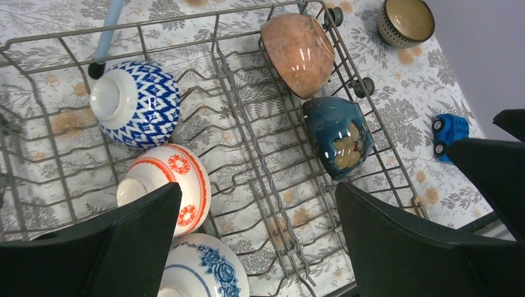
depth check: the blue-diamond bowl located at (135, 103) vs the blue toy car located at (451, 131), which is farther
The blue toy car is deeper.

